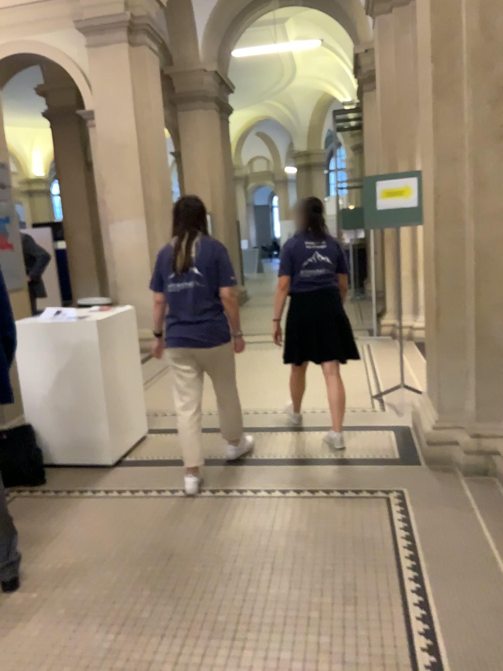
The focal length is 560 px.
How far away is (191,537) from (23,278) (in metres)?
2.46

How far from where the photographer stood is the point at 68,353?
367 centimetres

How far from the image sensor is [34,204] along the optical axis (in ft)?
14.1

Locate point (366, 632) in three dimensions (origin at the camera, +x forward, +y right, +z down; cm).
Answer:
(202, 42, 109)

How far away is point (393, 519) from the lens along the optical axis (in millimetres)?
2771

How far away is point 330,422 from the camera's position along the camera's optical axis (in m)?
4.13

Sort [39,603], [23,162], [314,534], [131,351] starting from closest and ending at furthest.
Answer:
[39,603]
[314,534]
[131,351]
[23,162]

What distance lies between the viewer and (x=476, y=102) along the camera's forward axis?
296 cm

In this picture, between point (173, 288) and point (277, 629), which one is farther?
point (173, 288)

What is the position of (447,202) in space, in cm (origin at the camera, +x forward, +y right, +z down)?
(320, 112, -72)

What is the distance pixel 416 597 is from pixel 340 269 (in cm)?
222

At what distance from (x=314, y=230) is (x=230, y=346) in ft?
3.35

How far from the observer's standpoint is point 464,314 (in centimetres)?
326

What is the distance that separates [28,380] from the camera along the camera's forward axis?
370 centimetres

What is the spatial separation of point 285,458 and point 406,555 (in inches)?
49.9

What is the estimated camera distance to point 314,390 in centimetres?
491

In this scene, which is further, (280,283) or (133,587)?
(280,283)

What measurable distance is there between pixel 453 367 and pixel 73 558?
2.32 meters

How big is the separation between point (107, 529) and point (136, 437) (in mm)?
1135

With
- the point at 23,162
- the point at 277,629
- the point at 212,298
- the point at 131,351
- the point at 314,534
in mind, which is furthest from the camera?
the point at 23,162

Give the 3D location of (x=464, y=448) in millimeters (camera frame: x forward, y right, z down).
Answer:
(3229, 1223, 688)

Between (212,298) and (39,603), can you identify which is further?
(212,298)

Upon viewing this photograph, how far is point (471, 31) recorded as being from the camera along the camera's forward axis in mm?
2957
